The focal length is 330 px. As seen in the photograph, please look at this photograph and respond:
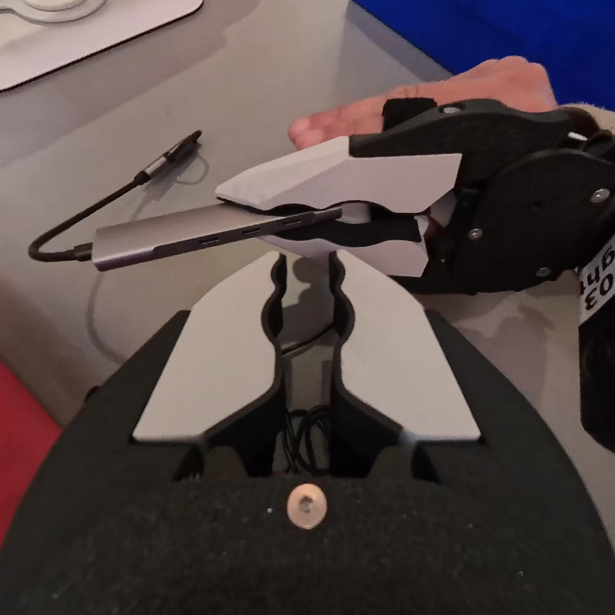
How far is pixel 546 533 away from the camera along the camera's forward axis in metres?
0.052

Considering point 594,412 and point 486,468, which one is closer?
point 486,468

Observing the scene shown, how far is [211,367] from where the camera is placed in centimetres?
7.8

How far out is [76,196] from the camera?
9.10 inches

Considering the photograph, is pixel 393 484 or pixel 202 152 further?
pixel 202 152

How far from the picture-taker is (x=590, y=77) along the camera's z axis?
21.5cm

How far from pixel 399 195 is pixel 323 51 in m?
0.260

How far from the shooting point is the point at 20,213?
0.736ft

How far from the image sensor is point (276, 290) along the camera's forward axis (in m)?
0.101

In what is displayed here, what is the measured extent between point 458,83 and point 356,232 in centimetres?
7.9

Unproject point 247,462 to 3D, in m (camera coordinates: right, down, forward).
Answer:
(-0.033, 0.083, 0.189)

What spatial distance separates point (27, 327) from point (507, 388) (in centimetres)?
25.2

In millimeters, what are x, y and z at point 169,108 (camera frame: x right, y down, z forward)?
(-115, -167, 259)

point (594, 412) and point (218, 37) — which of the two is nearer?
point (594, 412)

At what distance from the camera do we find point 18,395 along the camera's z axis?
0.177m

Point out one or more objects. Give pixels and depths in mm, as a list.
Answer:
- slim grey USB hub (176, 236): 132 mm
- plug (172, 156): 234 mm
- grey desk (260, 59): 282 mm

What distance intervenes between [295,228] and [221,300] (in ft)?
0.212

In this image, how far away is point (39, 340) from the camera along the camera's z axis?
202 millimetres
